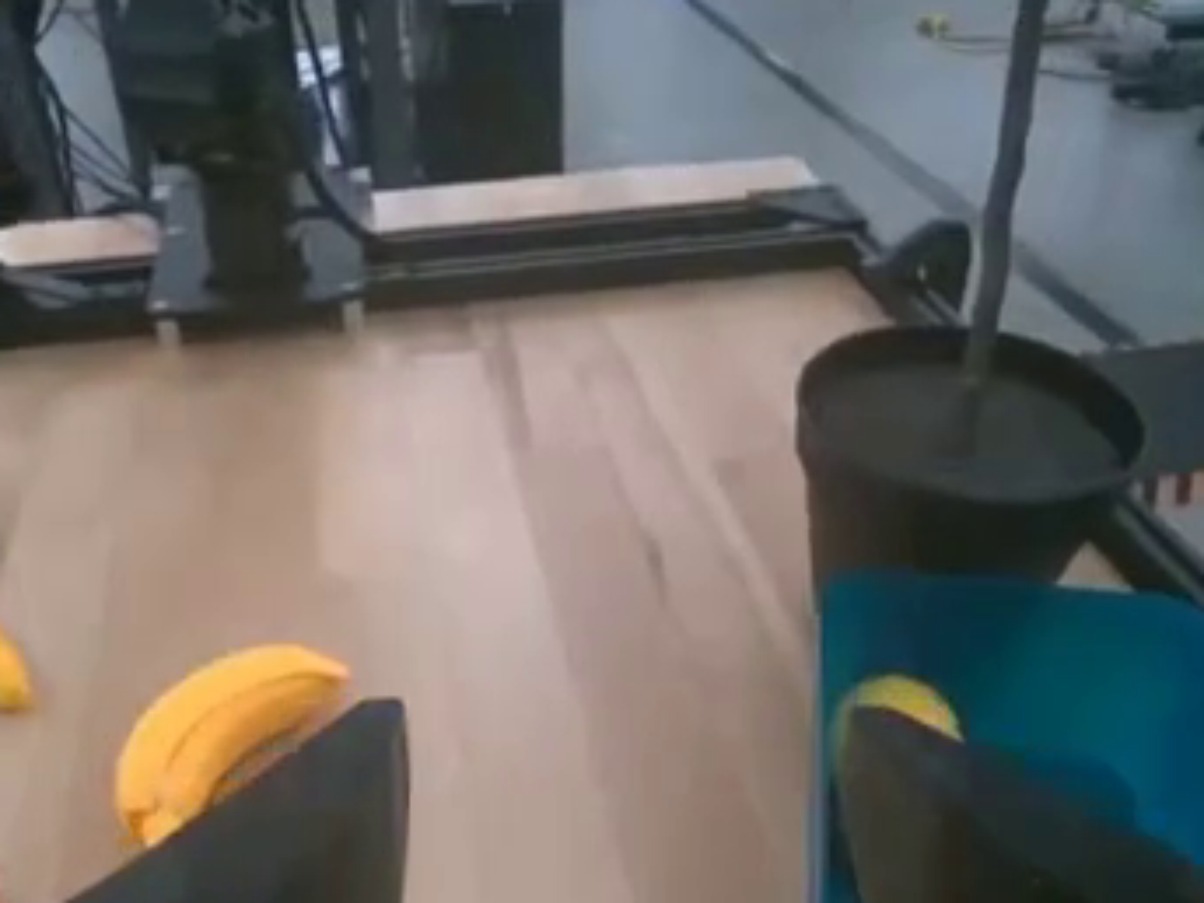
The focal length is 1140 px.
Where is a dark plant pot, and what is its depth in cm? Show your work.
Location: (960, 488)
Edges: (803, 464), (1142, 444)
Apparent size = sqrt((1142 - 803)**2 + (464 - 444)**2) = 340 px
Physical size ~ 11.8 cm
Distance = focal length * physical size / apparent size = 1140 * 11.8 / 340 = 39.6 cm
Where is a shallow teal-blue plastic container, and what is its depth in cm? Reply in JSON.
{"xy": [1086, 680], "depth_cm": 39.6}
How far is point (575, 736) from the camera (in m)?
0.422
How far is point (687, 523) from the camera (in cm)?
52.1
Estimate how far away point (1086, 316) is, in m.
2.401
